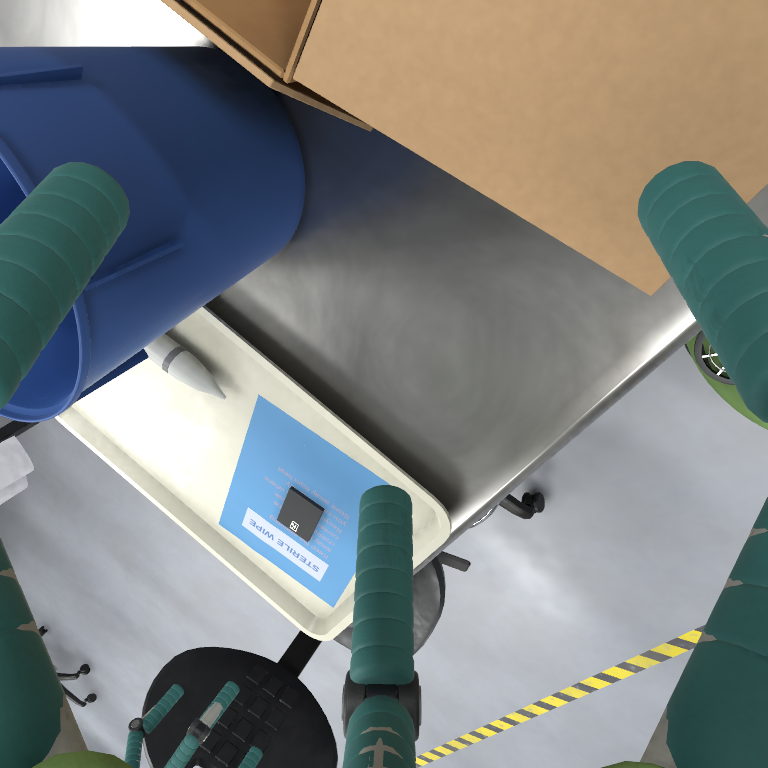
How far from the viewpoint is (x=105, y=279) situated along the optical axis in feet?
1.209

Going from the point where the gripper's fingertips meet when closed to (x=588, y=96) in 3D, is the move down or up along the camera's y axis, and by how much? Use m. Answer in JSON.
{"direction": "up", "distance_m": 0.107}

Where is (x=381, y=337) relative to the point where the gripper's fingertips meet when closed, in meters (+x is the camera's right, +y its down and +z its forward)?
(-0.002, -0.033, 0.480)

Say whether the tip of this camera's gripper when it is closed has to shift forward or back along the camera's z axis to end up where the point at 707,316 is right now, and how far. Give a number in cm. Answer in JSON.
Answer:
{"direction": "back", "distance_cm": 4.6}

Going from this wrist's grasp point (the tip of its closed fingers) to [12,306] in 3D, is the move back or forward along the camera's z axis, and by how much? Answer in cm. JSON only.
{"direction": "back", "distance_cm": 5.0}

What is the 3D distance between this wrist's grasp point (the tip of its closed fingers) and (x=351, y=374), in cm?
52.2

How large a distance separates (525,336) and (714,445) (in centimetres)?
113.0

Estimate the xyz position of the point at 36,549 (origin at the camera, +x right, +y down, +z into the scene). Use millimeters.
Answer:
(-1976, 941, 3608)

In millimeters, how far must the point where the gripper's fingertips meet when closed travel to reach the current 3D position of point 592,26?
191

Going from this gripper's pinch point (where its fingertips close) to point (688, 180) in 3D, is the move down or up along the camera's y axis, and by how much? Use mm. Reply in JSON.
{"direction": "up", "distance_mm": 20}

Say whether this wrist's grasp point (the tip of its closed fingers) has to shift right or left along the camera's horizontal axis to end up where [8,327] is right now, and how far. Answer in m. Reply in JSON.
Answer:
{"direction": "left", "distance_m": 0.046}

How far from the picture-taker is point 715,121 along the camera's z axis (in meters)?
0.259

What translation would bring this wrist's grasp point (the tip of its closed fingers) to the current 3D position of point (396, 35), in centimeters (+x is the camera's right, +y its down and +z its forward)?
(0.5, -13.2, 13.3)

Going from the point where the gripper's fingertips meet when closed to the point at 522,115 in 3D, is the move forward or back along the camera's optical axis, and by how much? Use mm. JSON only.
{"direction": "forward", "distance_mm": 144}

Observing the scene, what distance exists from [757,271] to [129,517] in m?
3.146

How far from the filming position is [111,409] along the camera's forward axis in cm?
88.2

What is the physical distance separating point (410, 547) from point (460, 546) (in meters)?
1.920

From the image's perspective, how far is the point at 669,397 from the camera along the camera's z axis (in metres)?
1.448

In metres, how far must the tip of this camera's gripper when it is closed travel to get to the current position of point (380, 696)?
0.077

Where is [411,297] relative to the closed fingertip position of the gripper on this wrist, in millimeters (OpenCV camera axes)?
(25, -66, 443)
